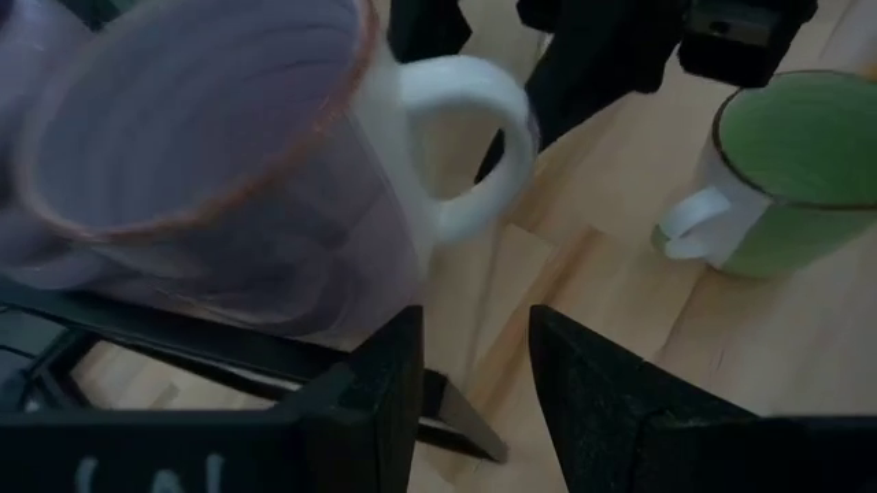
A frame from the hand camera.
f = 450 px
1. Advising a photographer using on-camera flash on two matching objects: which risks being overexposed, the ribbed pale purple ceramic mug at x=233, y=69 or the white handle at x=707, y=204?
the ribbed pale purple ceramic mug
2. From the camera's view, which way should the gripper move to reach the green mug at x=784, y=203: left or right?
right
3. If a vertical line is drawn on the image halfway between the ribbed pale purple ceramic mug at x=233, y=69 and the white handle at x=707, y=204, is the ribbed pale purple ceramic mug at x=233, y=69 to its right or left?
left
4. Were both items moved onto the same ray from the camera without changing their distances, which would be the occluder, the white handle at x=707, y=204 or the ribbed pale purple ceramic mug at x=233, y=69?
the ribbed pale purple ceramic mug
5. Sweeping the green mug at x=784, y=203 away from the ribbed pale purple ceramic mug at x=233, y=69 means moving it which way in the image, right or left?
right
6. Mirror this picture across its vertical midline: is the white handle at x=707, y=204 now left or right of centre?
left
